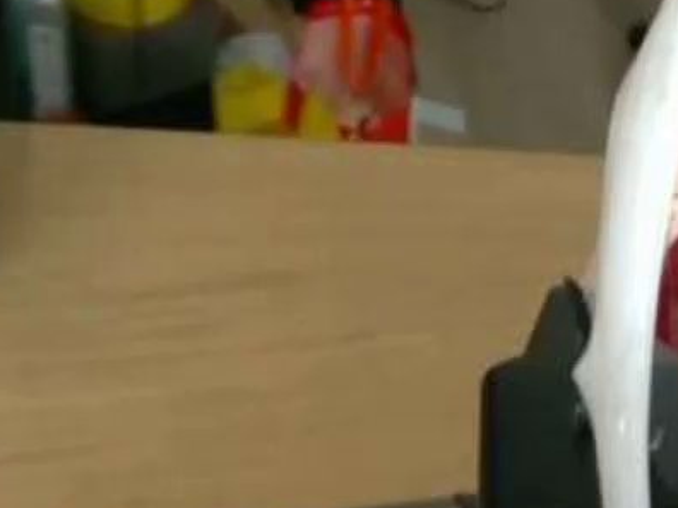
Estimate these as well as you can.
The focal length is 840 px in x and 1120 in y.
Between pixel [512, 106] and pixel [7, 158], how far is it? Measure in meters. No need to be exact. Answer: ~1.73 meters
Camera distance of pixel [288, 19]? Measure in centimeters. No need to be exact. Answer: ~188 centimeters
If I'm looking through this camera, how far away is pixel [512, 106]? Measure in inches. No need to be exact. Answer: ~87 inches
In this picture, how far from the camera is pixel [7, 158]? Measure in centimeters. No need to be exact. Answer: ~63 centimeters
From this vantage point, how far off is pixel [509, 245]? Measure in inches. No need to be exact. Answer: ~27 inches
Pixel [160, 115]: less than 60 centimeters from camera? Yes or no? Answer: no
